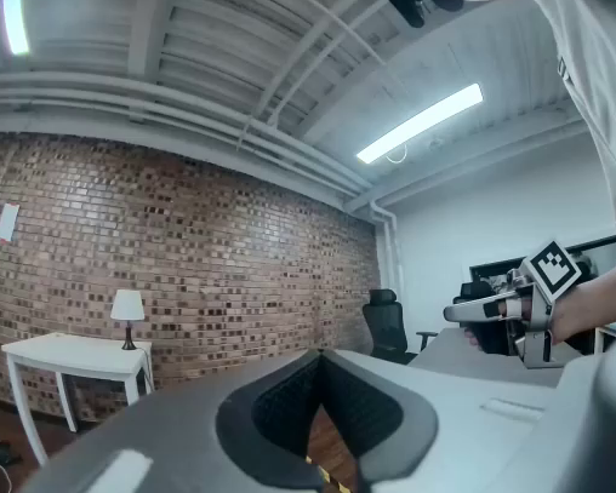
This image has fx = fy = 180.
Is the spot at [463, 167] farther from the camera than the spot at [176, 268], or is it the other way around?
(1) the spot at [176, 268] (2) the spot at [463, 167]
2
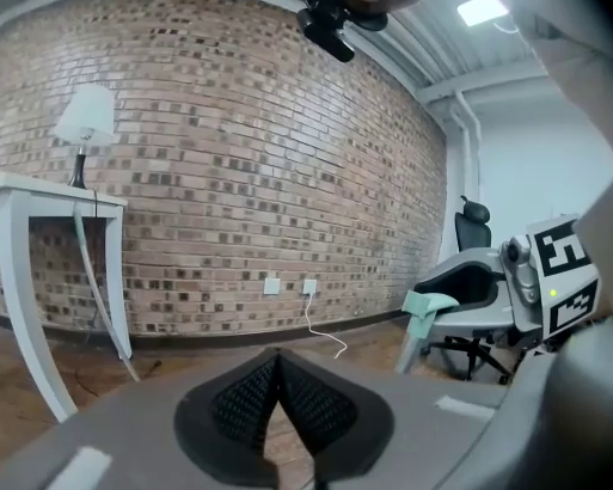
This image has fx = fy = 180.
Is the spot at [416, 268] farther from the camera than the spot at [318, 225], or is it the other way around?
(1) the spot at [318, 225] (2) the spot at [416, 268]
2
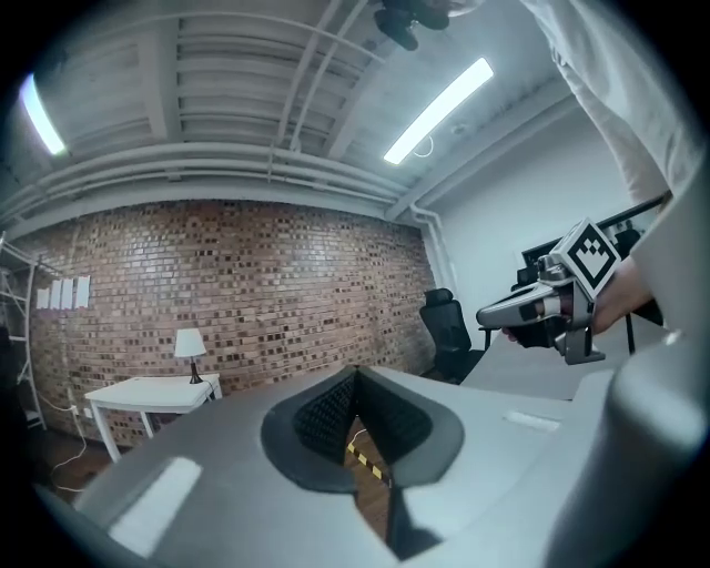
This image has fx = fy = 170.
Is the spot at [274, 227] farther from the camera than the spot at [453, 271], or is it the other way around?
(1) the spot at [274, 227] (2) the spot at [453, 271]
2
